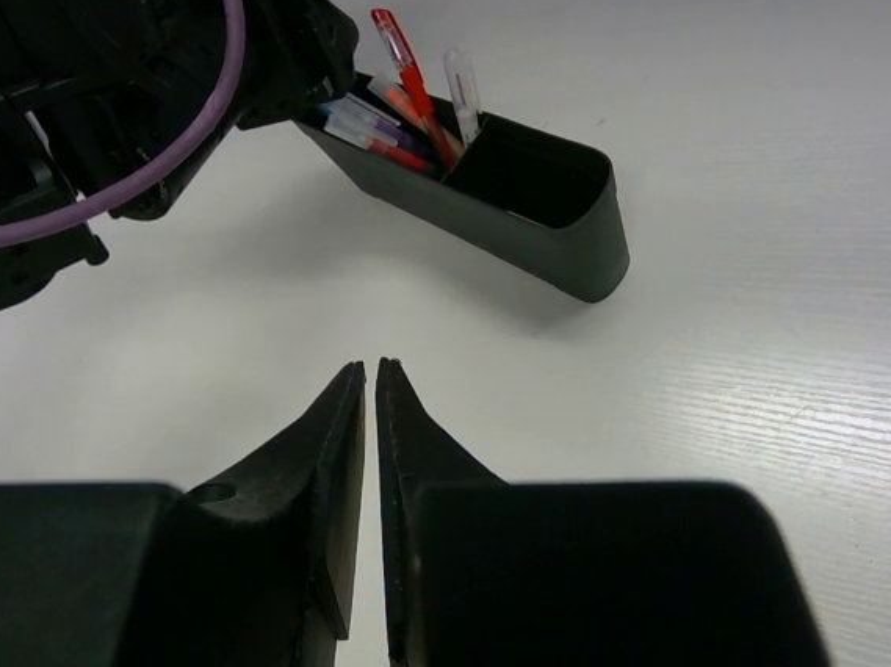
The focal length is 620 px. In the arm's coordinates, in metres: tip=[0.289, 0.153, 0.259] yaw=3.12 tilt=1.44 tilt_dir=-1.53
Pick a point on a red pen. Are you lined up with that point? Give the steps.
Red pen: pixel (387, 25)
Going straight down, the gripper lands at: (576, 537)
Error right in the picture ≈ -0.035 m
Error up in the picture ≈ 0.258 m
Picture right, in the arm's axes = (cos(yaw), sin(yaw)) = (cos(3.12), sin(3.12)) = (-1.000, 0.022)
Picture up, in the arm's axes = (-sin(yaw), cos(yaw)) = (-0.022, -1.000)
Move = error right × picture right + error up × picture up = -0.035 × (-1.000, 0.022) + 0.258 × (-0.022, -1.000) = (0.029, -0.259) m
Goal = tip + move = (0.289, 0.153) + (0.029, -0.259) = (0.318, -0.106) m
Length of the move = √(0.029² + (-0.259)²) = 0.261 m
Lined up (within 0.02 m)? 0.261 ≥ 0.02, so no
